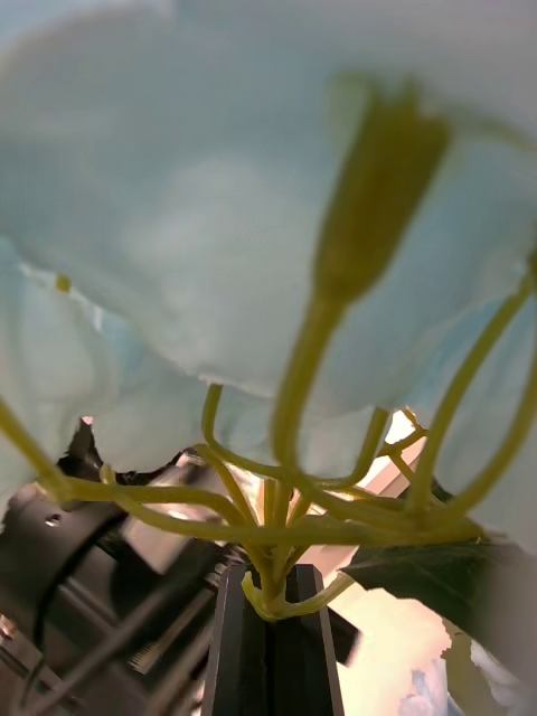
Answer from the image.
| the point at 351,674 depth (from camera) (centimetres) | 39.6 |
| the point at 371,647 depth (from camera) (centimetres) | 39.8 |
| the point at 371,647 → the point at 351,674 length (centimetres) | 3.0 |
